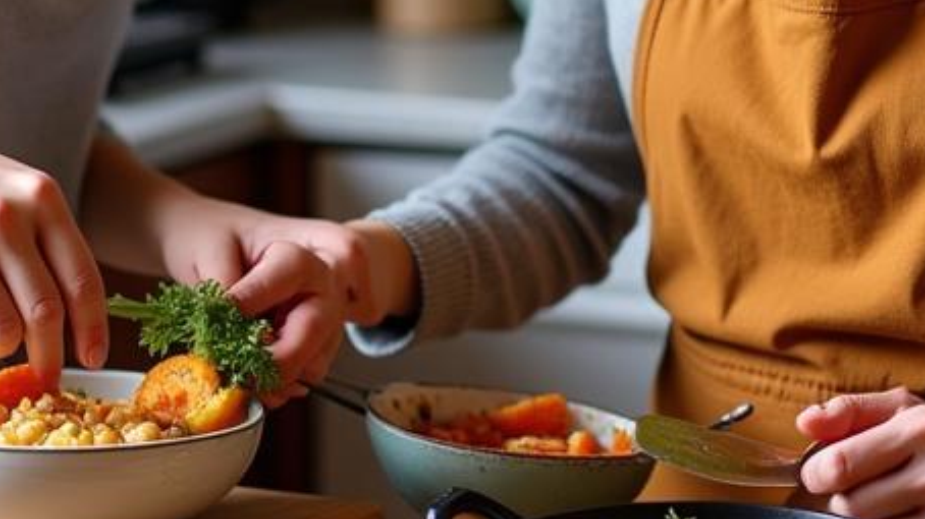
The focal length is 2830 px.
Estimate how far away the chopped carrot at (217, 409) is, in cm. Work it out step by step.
Opposite edges: (175, 411), (250, 411)
Real span parallel to the image plane ≈ 4.3 cm
Span in pixels = 250 - 175 = 75 px
Depth = focal length × real span / span in pixels = 2830 × 4.3 / 75 = 162.3 cm
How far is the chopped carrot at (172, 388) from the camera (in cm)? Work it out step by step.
Opposite edges: (132, 395), (225, 395)
Real span parallel to the image plane ≈ 5.4 cm
Span in pixels = 225 - 132 = 93 px
Depth = focal length × real span / span in pixels = 2830 × 5.4 / 93 = 164.3 cm
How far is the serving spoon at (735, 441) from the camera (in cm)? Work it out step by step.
Opposite edges: (636, 443), (814, 449)
Real span parallel to the image plane ≈ 10.4 cm
Span in pixels = √((814 - 636)² + (449 - 443)²) = 178 px
Depth = focal length × real span / span in pixels = 2830 × 10.4 / 178 = 165.3 cm
